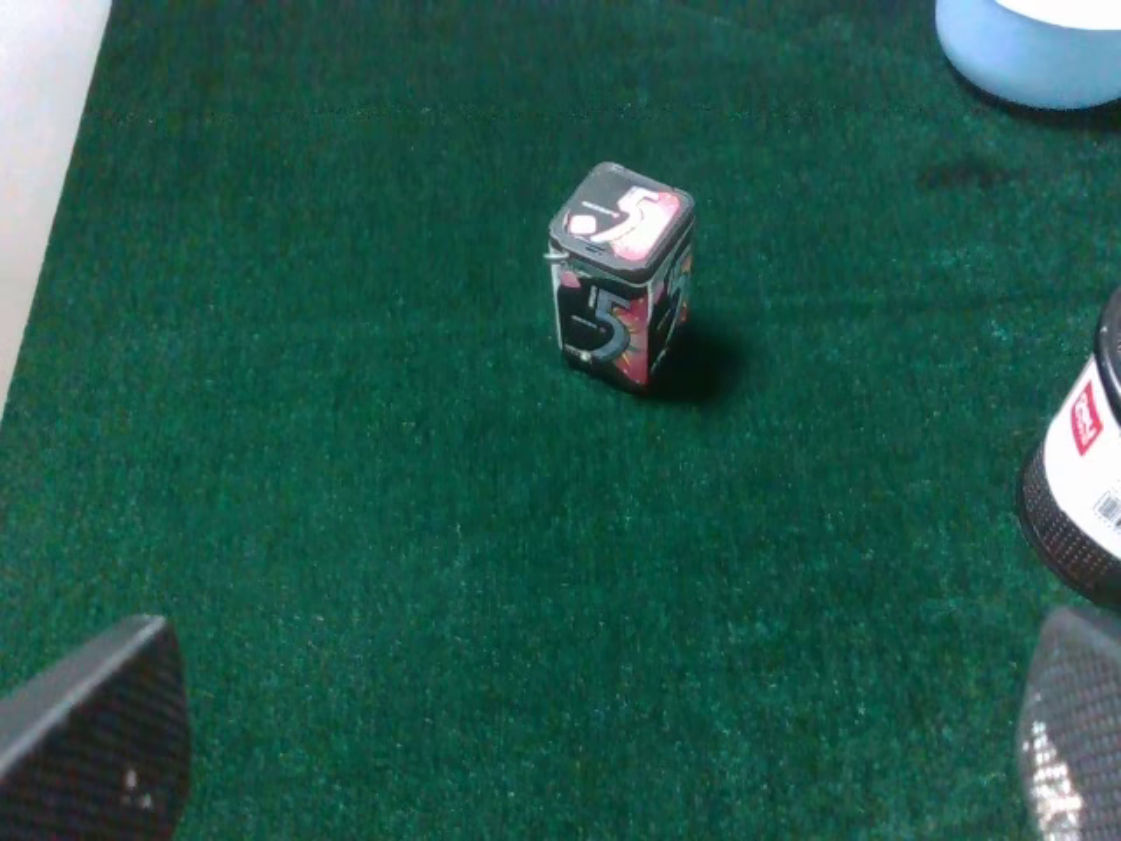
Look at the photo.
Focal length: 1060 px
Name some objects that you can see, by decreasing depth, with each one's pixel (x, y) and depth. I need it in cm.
1. light blue bowl: [1011, 56]; 47.9 cm
2. black gum box: [620, 251]; 37.3 cm

